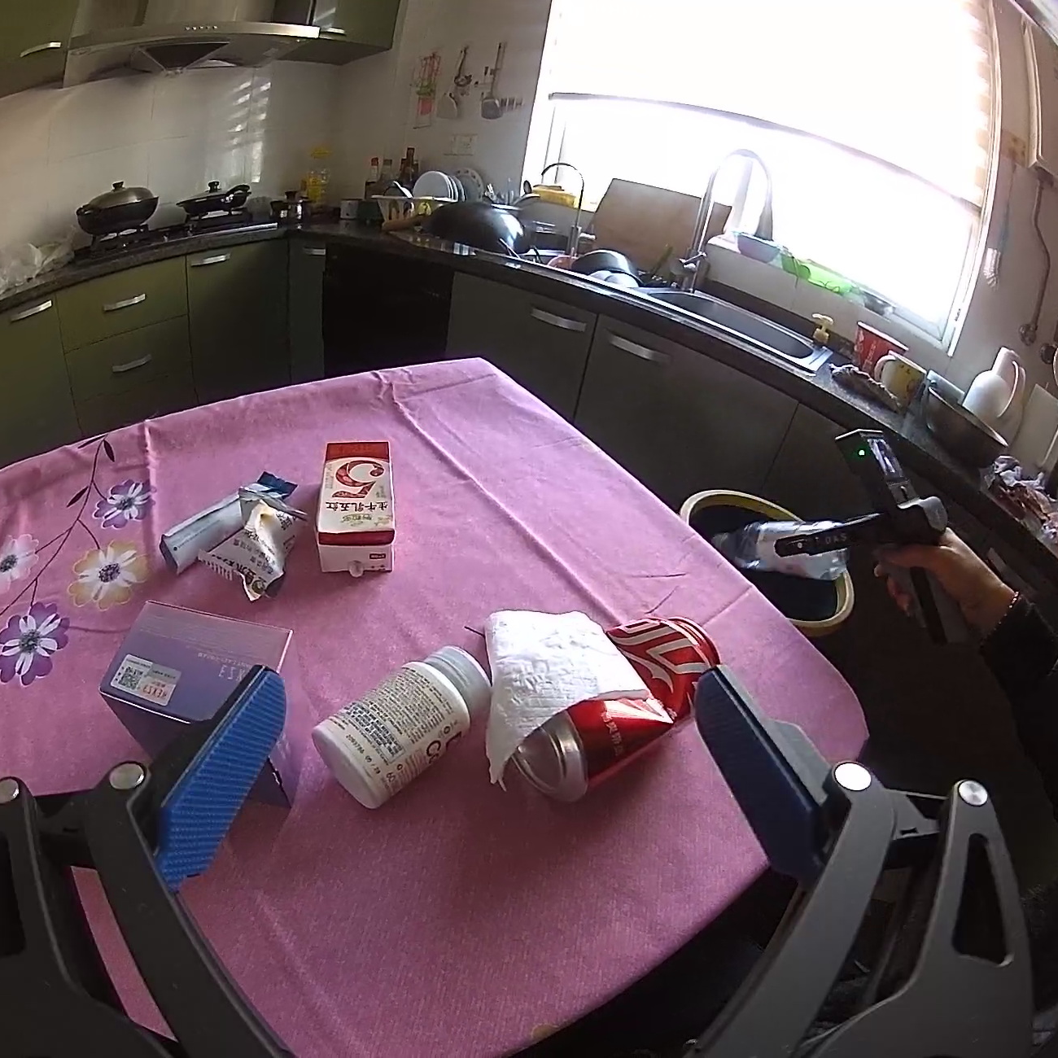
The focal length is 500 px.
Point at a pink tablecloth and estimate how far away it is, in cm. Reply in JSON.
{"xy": [495, 895], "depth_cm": 18.3}
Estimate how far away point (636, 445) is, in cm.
92.7
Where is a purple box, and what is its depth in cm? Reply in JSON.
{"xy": [190, 676], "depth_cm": 16.6}
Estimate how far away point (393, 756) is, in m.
0.195
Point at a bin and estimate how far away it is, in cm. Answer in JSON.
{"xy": [706, 501], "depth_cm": 55.6}
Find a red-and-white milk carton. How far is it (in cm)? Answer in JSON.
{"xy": [355, 504], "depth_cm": 33.1}
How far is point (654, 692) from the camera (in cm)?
22.3
